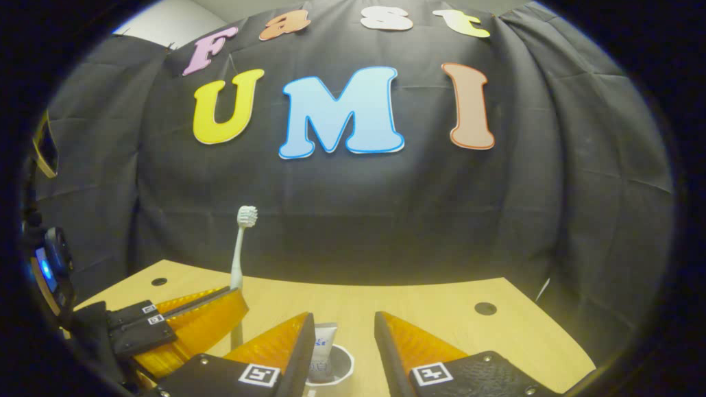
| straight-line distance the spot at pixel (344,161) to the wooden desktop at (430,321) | 472mm |
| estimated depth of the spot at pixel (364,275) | 584mm |
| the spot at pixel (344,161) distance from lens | 579mm |
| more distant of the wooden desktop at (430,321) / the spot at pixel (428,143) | the spot at pixel (428,143) |
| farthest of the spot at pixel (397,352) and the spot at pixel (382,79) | the spot at pixel (382,79) |
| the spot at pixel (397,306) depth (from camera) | 389mm |
